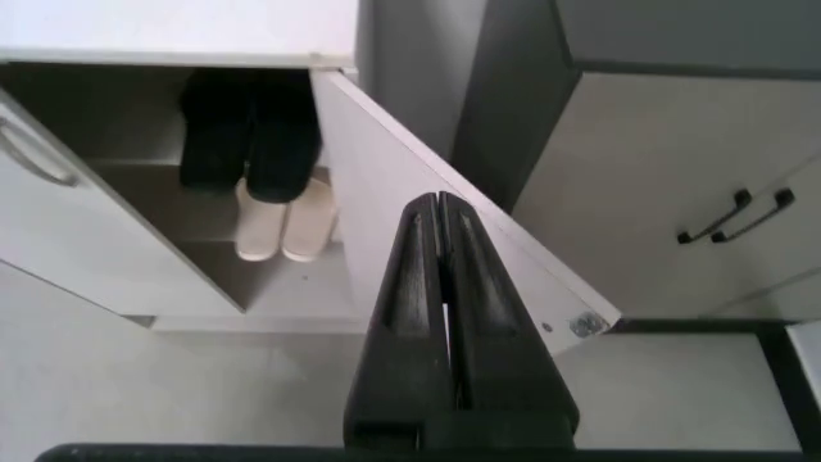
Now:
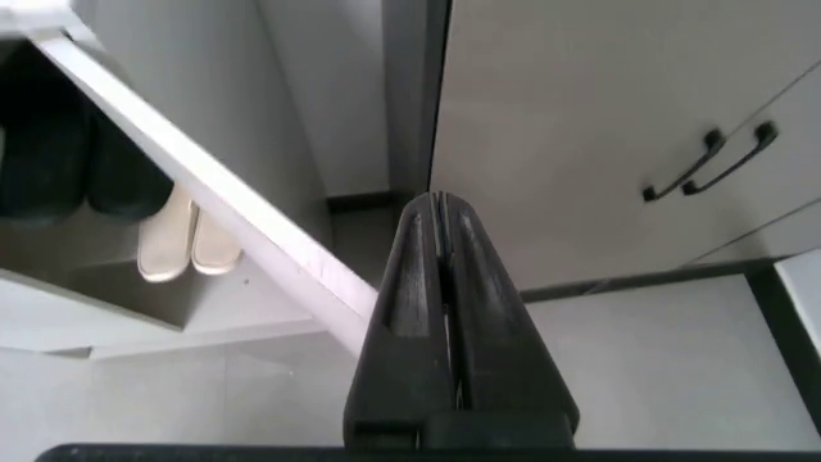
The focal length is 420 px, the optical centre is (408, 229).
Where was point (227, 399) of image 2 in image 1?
[269, 384]
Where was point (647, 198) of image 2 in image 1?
[681, 241]
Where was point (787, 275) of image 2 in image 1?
[797, 340]
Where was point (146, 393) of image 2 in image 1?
[197, 368]
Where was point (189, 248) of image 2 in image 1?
[280, 237]
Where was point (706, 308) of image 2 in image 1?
[718, 362]
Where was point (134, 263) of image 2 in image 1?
[232, 243]
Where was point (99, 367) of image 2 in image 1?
[158, 339]
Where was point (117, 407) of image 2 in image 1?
[169, 377]
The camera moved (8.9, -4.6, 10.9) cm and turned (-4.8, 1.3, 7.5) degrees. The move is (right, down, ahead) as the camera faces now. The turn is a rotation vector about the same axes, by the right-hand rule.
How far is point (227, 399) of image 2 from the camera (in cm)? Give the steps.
Same point in image 1: (269, 384)
Lens distortion: small
With the camera's turn undone = (269, 384) rotated by (4.8, -1.3, -7.5) degrees = (281, 363)
Parallax in x = 281 − 227 = 54 px
Pixels from centre = 281 − 408 = -127 px
Depth = (focal length × move right − pixels from centre × move ahead) / parallax = (420 × 8.9 − (-127) × 10.9) / 54 = (3738 − (-1384.3)) / 54 = 5122.3 / 54 = 94.9 cm
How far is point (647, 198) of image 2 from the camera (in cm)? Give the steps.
Same point in image 1: (681, 241)
Lens distortion: small
With the camera's turn undone = (681, 241) rotated by (4.8, -1.3, -7.5) degrees = (666, 171)
Parallax in y = 171 − 198 = -27 px
Pixels from centre = 171 − 229 = -58 px
Depth = (focal length × move down − pixels from centre × move ahead) / parallax = (420 × (-4.6) − (-58) × 10.9) / (-27) = (-1932 − (-632.2)) / (-27) = -1299.8 / (-27) = 48.1 cm
